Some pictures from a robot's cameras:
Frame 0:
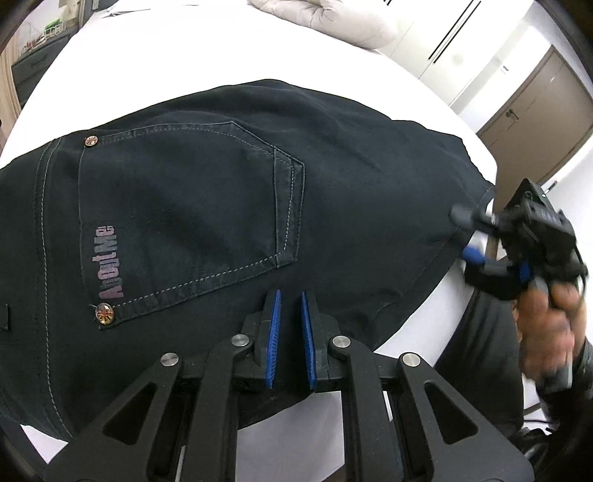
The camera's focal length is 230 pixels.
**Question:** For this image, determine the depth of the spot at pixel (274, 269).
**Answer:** 136 mm

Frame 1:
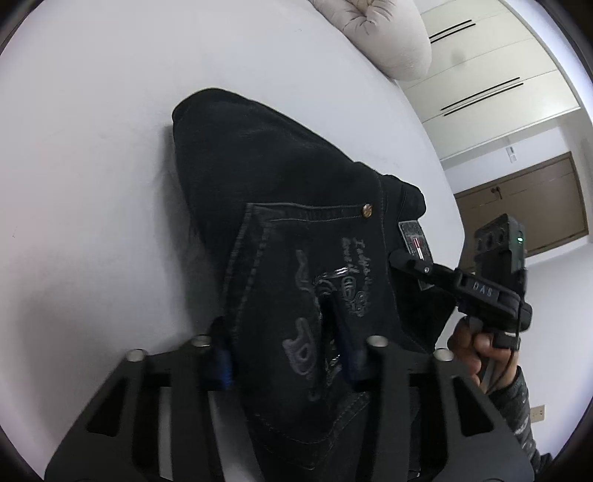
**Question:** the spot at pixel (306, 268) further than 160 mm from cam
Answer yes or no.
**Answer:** No

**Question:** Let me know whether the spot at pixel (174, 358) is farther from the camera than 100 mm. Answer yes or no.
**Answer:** No

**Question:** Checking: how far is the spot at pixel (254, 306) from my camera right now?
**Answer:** 82 mm

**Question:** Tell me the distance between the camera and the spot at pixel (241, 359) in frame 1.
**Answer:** 77 mm

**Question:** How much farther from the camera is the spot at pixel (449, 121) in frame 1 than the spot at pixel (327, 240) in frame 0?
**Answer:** 1541 mm

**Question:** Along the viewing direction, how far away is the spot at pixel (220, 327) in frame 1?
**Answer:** 86 mm

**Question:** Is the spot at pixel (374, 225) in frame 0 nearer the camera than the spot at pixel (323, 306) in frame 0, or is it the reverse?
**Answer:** The spot at pixel (323, 306) in frame 0

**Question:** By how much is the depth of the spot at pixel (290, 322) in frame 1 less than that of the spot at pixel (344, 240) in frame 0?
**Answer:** 75 mm

